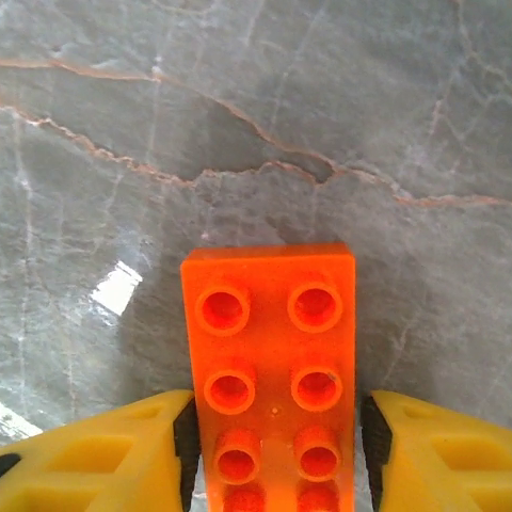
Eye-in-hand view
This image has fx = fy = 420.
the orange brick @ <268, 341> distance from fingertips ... 1 in
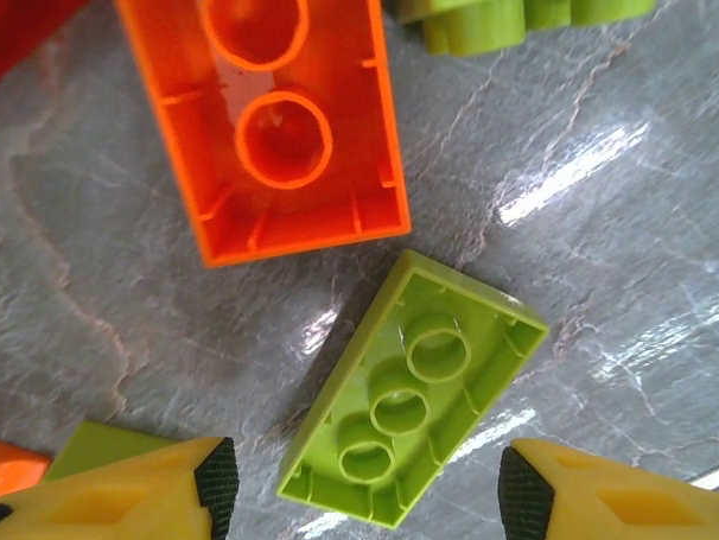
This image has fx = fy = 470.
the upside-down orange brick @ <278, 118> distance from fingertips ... 3 in
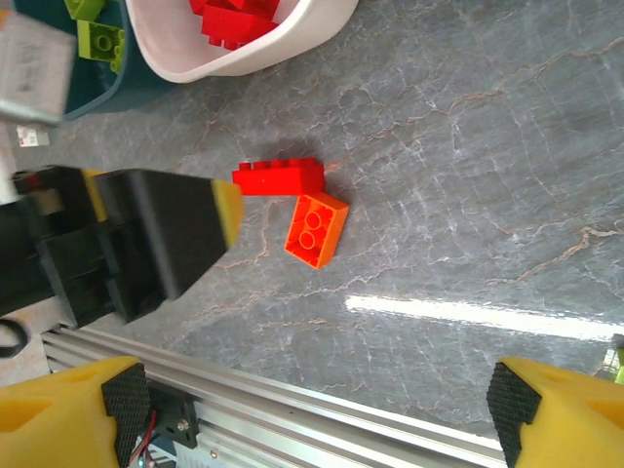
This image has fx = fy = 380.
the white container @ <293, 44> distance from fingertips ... 8 in
